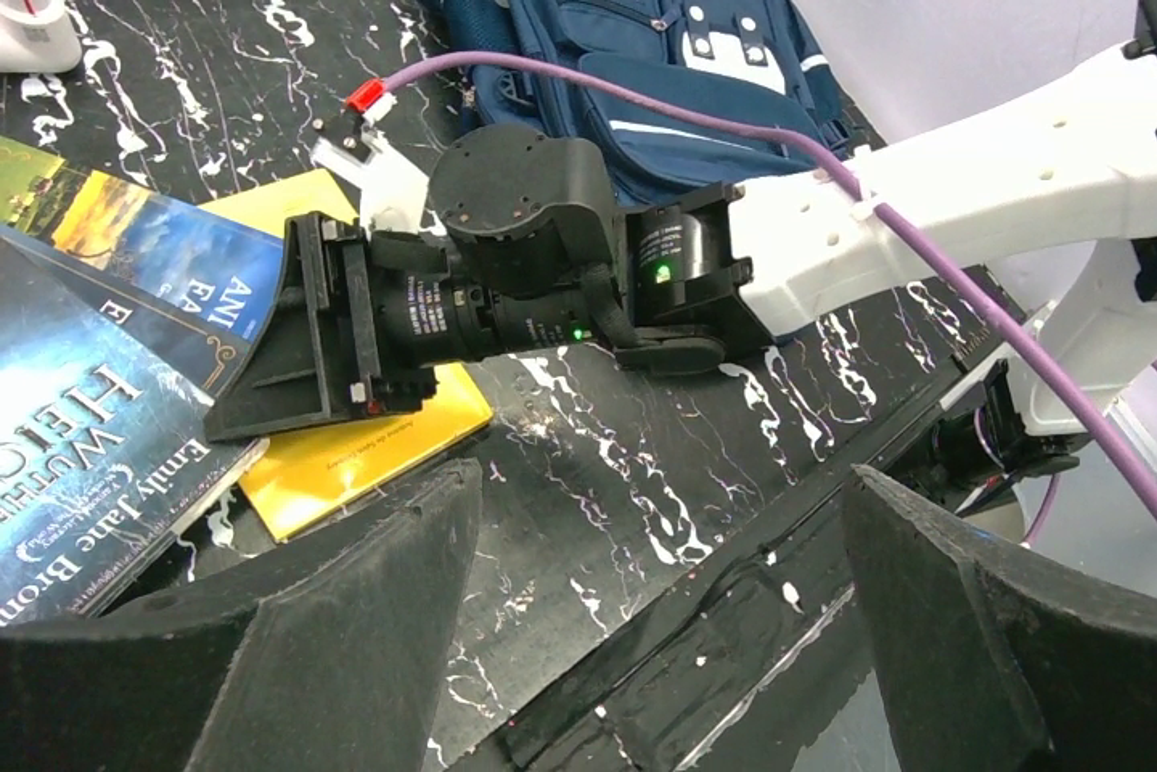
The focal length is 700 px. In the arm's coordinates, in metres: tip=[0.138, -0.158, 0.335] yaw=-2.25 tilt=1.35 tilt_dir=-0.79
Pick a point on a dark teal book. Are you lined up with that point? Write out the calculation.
Dark teal book: at (116, 473)
Spot straight below the gripper: (441, 634)
Gap right in the image: about -0.171 m
Gap up in the image: about 0.060 m
Image right, in the arm's axes = (cos(yaw), sin(yaw)) = (cos(-2.25), sin(-2.25)) = (-0.628, -0.778)
Image up, in the arm's axes = (-sin(yaw), cos(yaw)) = (0.778, -0.628)
Move = gap right * image right + gap up * image up = -0.171 * (-0.628, -0.778) + 0.060 * (0.778, -0.628) = (0.154, 0.095) m
Target = tip + move = (0.138, -0.158) + (0.154, 0.095) = (0.292, -0.063) m
Distance to move = sqrt(0.154^2 + 0.095^2) = 0.181 m
Lined up (within 0.02 m)? 0.181 >= 0.02, so no
